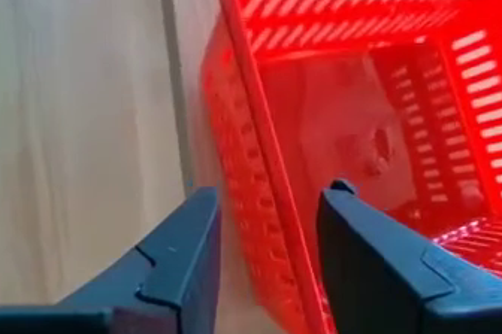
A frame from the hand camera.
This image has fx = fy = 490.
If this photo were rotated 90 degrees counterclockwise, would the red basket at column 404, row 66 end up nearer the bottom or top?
Top
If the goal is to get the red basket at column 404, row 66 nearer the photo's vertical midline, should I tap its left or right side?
Right
